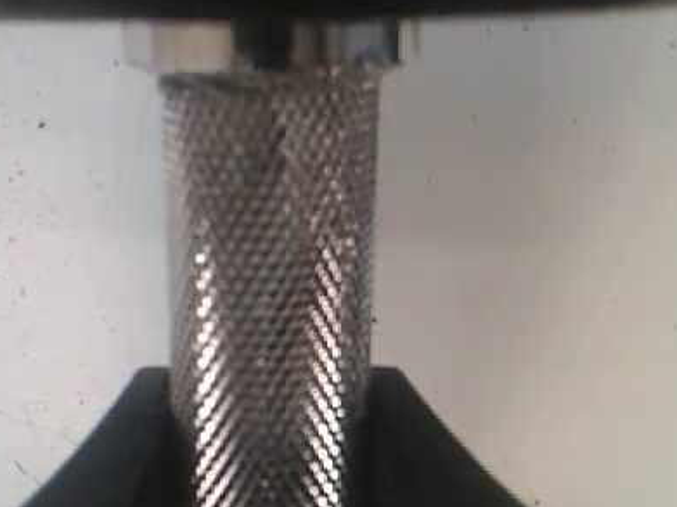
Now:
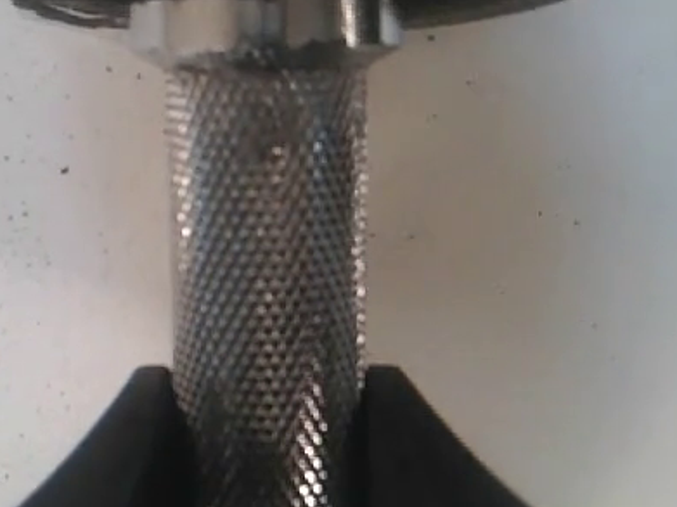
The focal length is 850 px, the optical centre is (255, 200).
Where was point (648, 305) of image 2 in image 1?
[621, 85]
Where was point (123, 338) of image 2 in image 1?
[139, 256]
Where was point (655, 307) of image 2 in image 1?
[629, 84]
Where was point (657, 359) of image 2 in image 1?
[647, 134]
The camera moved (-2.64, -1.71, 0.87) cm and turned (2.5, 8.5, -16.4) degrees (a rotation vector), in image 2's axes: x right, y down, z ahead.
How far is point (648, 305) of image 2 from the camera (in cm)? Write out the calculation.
Same point in image 1: (621, 85)
Lens distortion: small
Without the rotation = (621, 85) rotated by (-2.5, -8.5, 16.4) degrees = (492, 212)
Disparity in x = 492 - 648 = -156 px
Pixels from centre = 492 - 255 = 237 px
Depth = (focal length * move right - pixels from centre * move ahead) / disparity = (850 * (-2.64) - 237 * 0.87) / (-156) = (-2244 - 206.19) / (-156) = -2450.19 / (-156) = 15.7 cm
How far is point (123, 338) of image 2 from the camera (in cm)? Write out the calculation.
Same point in image 1: (139, 256)
Lens distortion: small
Without the rotation = (139, 256) rotated by (-2.5, -8.5, 16.4) degrees = (-9, 241)
Disparity in x = -9 - 123 = -132 px
Pixels from centre = -9 - 255 = -264 px
Depth = (focal length * move right - pixels from centre * move ahead) / disparity = (850 * (-2.64) - (-264) * 0.87) / (-132) = (-2244 - (-229.68)) / (-132) = -2014.32 / (-132) = 15.3 cm
